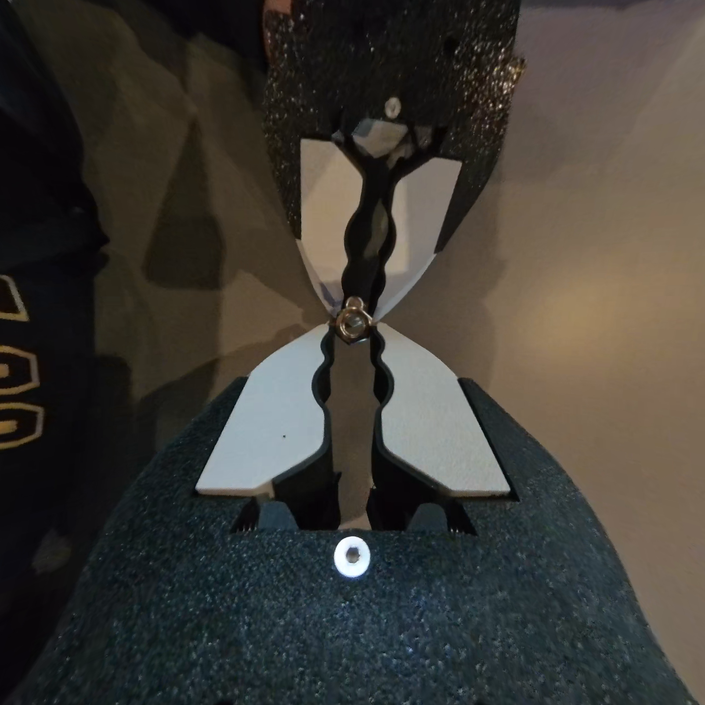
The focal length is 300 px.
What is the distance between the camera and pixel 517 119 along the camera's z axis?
188mm

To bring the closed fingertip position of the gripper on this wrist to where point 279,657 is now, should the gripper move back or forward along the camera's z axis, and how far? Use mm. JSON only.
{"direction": "back", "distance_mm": 104}

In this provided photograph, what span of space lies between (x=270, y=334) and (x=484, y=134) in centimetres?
15.0

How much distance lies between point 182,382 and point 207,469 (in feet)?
0.493

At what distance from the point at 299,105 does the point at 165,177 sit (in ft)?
0.435

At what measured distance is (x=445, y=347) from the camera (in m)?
0.192

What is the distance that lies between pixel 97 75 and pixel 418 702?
0.318 m

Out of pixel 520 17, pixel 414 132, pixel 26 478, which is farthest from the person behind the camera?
pixel 520 17

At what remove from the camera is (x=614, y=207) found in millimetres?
188

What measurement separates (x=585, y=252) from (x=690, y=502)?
0.574 ft

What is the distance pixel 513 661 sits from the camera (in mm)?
38

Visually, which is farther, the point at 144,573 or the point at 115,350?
the point at 115,350

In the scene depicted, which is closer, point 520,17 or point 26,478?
point 26,478

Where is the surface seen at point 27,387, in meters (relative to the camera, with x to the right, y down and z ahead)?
(-0.153, 0.016, 0.139)

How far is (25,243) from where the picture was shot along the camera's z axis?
0.132 m

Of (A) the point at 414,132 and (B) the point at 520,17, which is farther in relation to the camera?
(B) the point at 520,17

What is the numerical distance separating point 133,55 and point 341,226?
0.195 metres

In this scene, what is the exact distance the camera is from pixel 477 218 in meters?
0.190

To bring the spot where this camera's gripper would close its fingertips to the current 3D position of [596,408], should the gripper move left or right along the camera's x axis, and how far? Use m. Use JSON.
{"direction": "right", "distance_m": 0.158}

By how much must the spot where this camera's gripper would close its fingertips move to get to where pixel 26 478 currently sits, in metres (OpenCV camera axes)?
(-0.160, 0.073, 0.003)

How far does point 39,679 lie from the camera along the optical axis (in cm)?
4.0

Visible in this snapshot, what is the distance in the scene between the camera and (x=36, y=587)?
0.196m

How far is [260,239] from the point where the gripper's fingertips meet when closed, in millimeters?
99

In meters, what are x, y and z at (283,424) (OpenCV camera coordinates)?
(-0.018, 0.019, 0.077)

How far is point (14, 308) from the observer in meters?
0.133

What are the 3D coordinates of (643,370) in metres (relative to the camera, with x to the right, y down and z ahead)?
(0.187, 0.011, 0.190)

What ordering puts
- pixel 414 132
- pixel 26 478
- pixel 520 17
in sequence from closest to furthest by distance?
pixel 414 132 < pixel 26 478 < pixel 520 17
